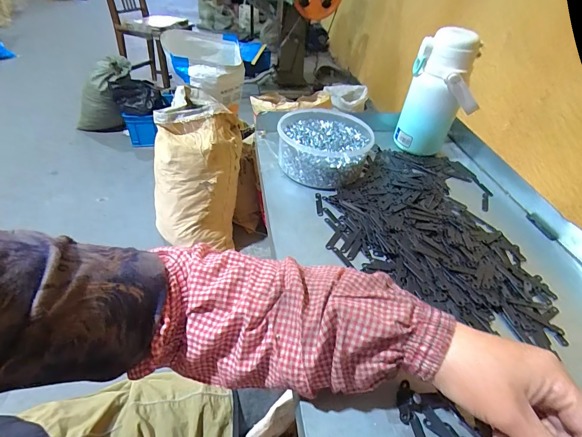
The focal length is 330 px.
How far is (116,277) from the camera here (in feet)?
0.772

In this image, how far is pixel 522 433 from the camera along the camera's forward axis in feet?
0.696

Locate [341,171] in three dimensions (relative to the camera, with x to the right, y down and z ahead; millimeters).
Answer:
(76, -70, 490)

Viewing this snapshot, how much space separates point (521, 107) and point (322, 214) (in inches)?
53.45

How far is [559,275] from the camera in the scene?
16.25 inches

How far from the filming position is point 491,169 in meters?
0.570

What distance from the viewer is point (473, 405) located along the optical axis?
223 millimetres

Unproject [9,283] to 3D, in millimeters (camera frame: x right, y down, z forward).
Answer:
(-159, 37, 186)

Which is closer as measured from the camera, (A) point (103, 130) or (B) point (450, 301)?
(B) point (450, 301)

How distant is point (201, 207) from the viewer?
1.258 metres

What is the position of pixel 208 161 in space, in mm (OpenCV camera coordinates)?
(-297, -204, 1175)

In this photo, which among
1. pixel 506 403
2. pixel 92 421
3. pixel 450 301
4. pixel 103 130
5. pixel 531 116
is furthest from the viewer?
pixel 103 130

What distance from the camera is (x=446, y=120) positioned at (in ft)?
1.889

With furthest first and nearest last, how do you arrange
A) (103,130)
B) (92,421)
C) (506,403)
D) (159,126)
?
(103,130) → (159,126) → (92,421) → (506,403)

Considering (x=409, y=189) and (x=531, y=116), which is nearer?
(x=409, y=189)

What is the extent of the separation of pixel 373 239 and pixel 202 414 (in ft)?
1.153

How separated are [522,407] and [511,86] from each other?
5.482 feet

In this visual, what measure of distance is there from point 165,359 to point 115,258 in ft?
0.321

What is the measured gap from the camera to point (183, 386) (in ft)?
1.700

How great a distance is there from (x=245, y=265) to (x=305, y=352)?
0.091 m

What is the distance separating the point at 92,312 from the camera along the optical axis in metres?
0.215

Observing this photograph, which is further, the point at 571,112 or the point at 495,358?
the point at 571,112

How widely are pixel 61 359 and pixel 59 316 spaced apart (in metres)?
0.031
